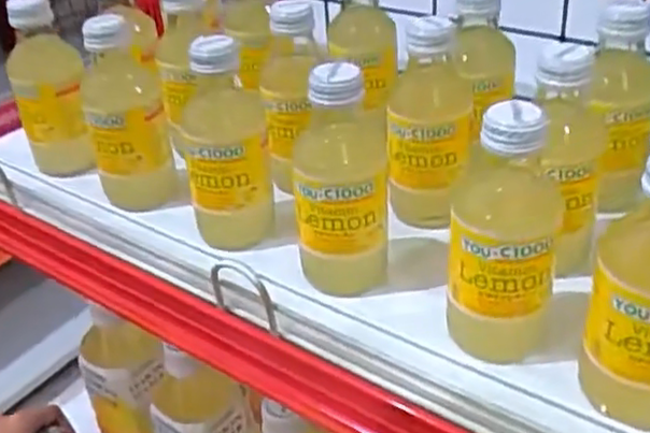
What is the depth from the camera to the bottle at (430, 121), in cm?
45.9
